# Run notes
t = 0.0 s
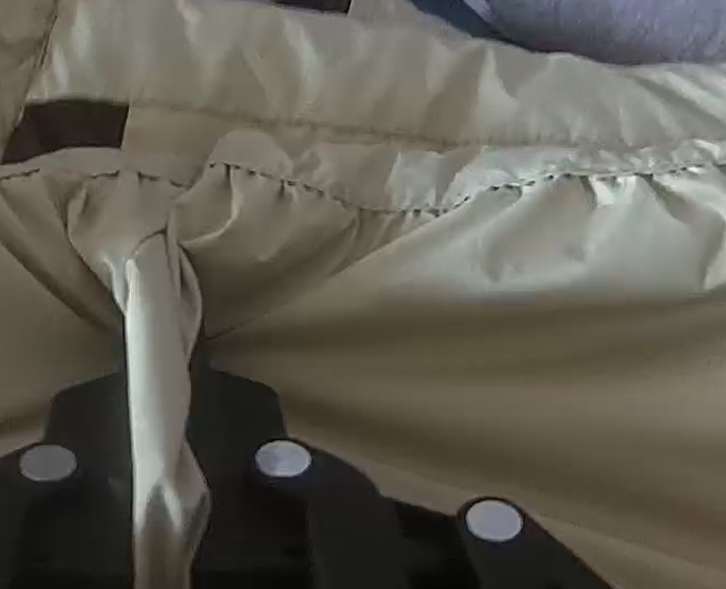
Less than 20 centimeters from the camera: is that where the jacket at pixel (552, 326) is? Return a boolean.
True

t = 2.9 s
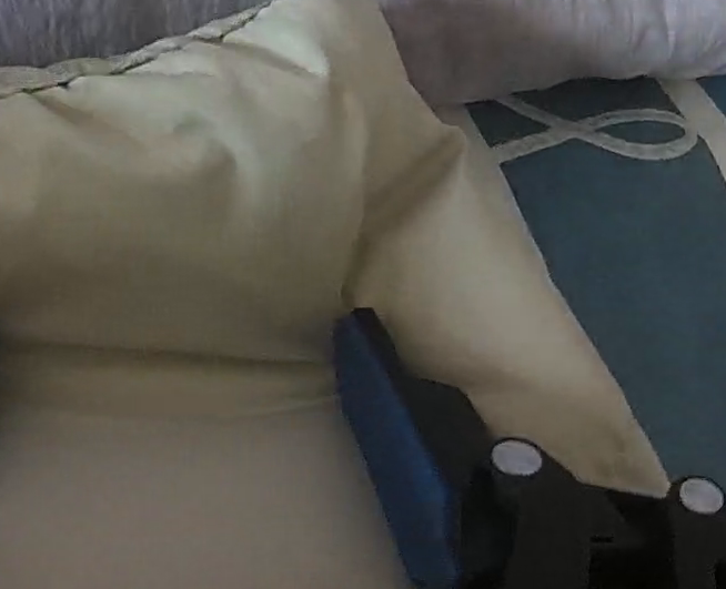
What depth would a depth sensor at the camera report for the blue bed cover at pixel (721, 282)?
Roughly 21 centimeters from the viewpoint.

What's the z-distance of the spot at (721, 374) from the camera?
The spot at (721, 374) sits about 20 centimeters away.

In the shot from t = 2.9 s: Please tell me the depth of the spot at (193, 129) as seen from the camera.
The spot at (193, 129) sits about 11 centimeters away.

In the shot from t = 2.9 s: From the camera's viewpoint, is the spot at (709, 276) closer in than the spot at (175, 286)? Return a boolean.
False

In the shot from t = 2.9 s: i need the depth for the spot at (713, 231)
The depth is 23 centimeters.

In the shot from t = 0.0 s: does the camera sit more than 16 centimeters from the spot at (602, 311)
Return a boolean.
False

